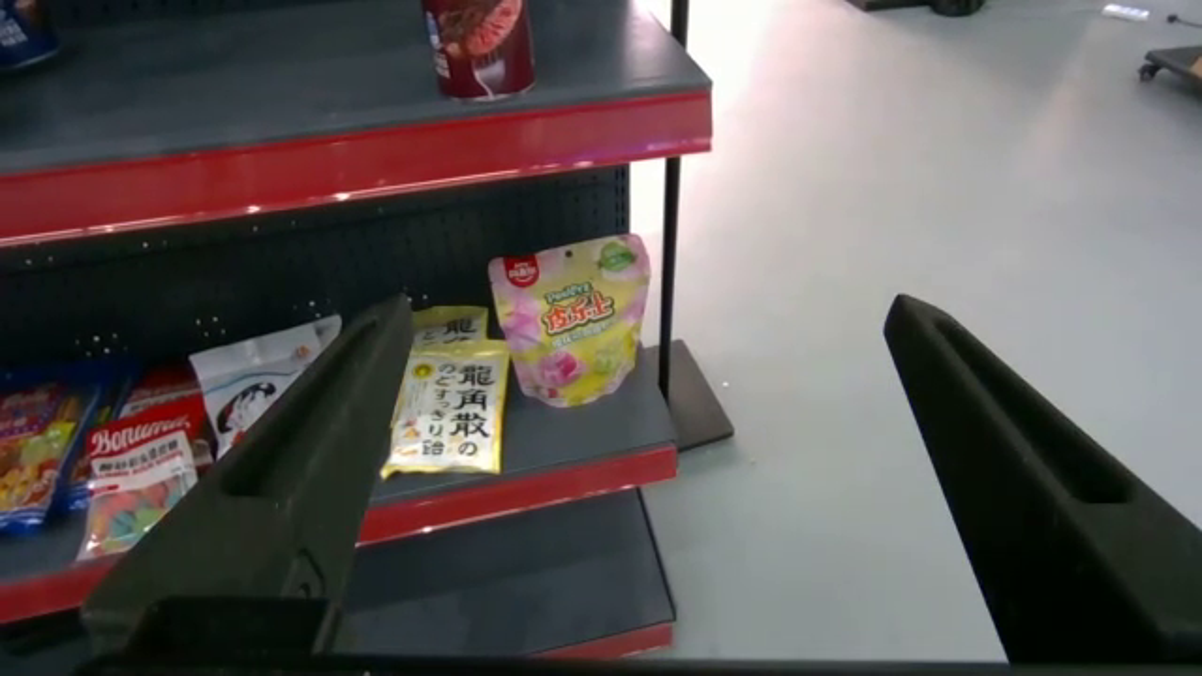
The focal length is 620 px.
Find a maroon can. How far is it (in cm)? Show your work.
Location: (477, 29)
Edges: (434, 49), (532, 49)
Size in pixels = 532 - 434 = 98 px
True size ≈ 6.0 cm
Depth = focal length · true size / size in pixels = 620 · 6.0 / 98 = 38.0 cm
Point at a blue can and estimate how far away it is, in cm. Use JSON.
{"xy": [40, 38], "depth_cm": 46.1}
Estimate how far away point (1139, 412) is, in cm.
140.8
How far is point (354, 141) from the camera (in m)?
0.375
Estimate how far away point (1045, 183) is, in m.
2.018
